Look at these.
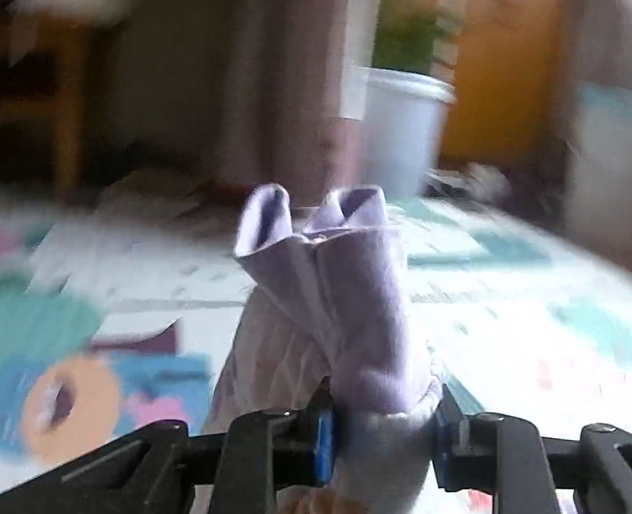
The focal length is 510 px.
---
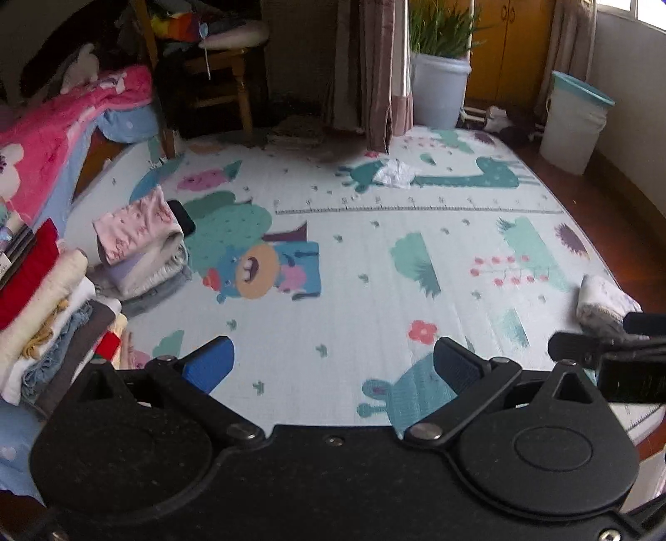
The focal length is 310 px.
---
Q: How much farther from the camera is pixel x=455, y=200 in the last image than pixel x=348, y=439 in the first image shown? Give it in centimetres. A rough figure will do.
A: 77 centimetres.
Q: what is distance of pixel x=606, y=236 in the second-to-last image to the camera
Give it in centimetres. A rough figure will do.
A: About 135 centimetres.
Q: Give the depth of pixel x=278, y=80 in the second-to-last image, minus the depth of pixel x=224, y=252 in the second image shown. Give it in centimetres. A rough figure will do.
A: 19 centimetres.
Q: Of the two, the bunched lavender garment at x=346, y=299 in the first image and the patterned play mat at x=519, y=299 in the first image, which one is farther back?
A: The patterned play mat.
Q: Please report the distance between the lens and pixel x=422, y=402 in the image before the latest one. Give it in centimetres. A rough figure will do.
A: About 12 centimetres.
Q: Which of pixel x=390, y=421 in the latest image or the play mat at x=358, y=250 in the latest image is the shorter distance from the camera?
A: Pixel x=390, y=421 in the latest image.
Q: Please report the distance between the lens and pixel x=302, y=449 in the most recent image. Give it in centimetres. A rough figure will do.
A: About 6 centimetres.
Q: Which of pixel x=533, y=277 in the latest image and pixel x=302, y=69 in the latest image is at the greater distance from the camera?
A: Pixel x=302, y=69 in the latest image.
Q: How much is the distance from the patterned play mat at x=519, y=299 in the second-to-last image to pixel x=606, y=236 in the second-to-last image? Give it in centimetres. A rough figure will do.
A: About 79 centimetres.
